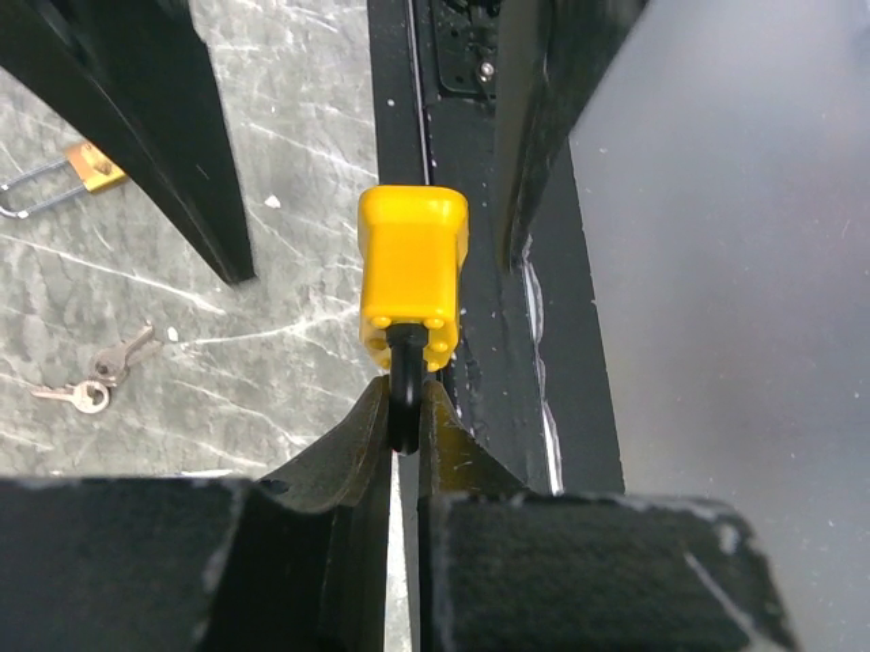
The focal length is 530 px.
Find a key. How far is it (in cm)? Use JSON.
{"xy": [89, 397], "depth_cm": 30.1}
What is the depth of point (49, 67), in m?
0.09
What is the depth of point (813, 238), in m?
0.47
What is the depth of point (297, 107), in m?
0.37
